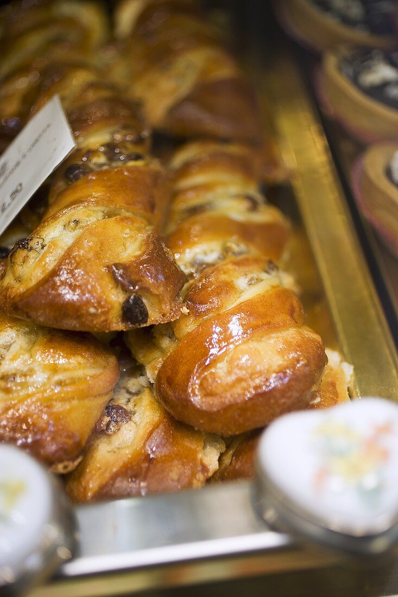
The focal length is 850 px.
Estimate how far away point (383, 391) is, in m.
0.380
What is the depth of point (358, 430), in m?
0.279
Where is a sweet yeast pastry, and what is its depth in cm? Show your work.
Location: (229, 304)
Edges: (215, 144), (239, 431)
Apparent size = √((239 − 215)² + (431 − 144)²) = 288 px
Real size ≈ 12.0 cm
Depth = focal length × real size ÷ apparent size = 850 × 12.0 ÷ 288 = 35.4 cm
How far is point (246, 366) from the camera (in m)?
0.331
